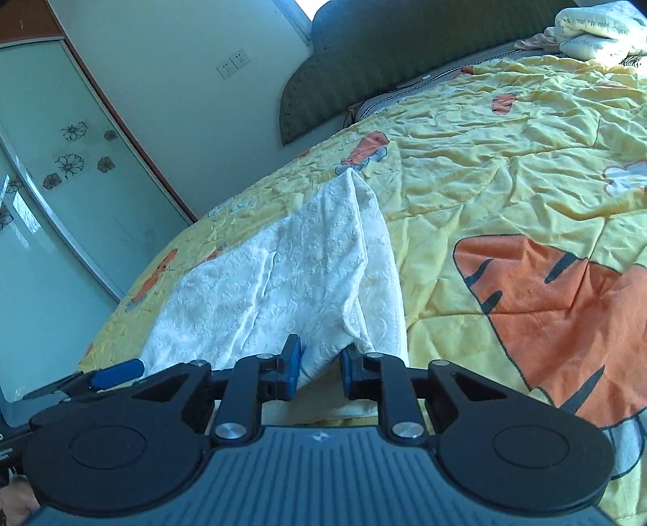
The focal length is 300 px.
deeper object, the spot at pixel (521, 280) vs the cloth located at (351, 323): the spot at pixel (521, 280)
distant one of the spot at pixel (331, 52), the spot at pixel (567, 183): the spot at pixel (331, 52)
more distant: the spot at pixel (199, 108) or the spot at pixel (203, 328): the spot at pixel (199, 108)
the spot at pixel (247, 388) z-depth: 7.3 centimetres
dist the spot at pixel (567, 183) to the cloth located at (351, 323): 21.7 centimetres
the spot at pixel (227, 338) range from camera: 22.1 centimetres
